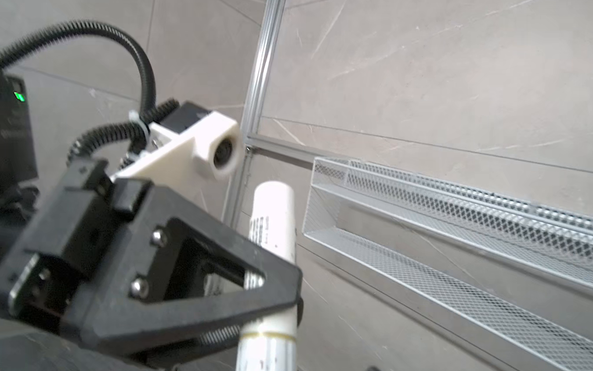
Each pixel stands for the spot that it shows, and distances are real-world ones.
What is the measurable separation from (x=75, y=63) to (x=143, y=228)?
1.929 feet

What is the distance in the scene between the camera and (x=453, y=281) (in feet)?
1.472

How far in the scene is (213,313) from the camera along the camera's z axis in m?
0.110

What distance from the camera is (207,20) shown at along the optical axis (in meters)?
0.701

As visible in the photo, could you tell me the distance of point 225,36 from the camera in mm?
741

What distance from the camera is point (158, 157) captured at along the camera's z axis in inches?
6.45

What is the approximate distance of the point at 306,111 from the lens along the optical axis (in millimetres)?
717

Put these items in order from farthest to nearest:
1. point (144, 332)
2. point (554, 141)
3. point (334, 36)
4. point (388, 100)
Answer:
point (334, 36)
point (388, 100)
point (554, 141)
point (144, 332)

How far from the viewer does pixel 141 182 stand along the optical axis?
131 millimetres

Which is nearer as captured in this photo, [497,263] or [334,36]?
[497,263]

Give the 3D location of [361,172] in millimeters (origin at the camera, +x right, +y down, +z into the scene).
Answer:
(116, -20, 561)

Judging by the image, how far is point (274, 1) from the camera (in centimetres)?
80.3

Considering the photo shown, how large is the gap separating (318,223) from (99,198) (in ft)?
1.508

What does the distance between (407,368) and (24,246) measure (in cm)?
56.1

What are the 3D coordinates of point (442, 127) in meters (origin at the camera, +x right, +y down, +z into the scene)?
(0.235, -0.085, 0.509)

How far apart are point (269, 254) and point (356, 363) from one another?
0.536 metres

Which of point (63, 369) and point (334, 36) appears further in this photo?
point (334, 36)

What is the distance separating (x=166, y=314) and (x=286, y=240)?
0.198 ft

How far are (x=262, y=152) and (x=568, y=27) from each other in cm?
59.5

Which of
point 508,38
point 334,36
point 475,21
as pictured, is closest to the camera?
point 508,38

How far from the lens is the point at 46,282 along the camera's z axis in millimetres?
101

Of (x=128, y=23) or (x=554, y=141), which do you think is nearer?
(x=554, y=141)

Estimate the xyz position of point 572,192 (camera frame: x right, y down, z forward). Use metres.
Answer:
(0.344, 0.010, 0.401)
